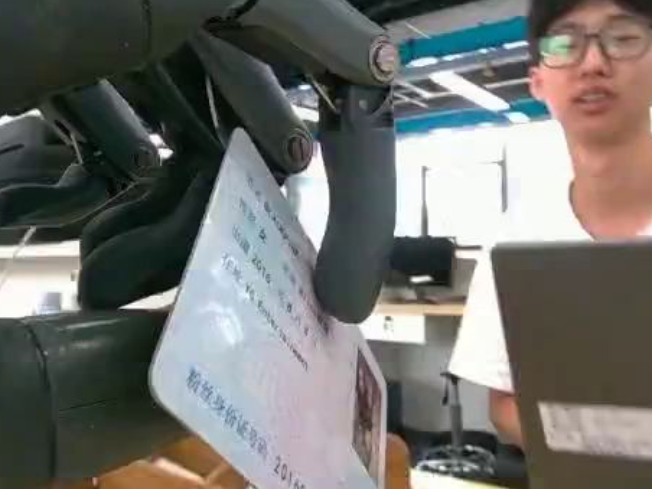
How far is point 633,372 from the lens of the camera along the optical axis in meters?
0.299

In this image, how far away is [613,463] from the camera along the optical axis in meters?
0.326

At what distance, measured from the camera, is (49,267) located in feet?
3.437

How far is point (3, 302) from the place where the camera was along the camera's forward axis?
3.757ft

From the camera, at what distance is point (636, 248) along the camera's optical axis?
27.4 cm

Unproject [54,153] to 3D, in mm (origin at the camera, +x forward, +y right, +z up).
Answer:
(696, -297, 100)

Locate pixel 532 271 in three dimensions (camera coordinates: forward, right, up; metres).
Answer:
(0.306, 0.104, -0.014)

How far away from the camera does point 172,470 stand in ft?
1.161

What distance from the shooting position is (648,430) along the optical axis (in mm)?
307

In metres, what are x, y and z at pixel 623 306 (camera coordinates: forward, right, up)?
(0.288, 0.142, -0.030)

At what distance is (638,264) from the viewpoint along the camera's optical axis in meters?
0.276

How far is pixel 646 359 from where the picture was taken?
293 millimetres
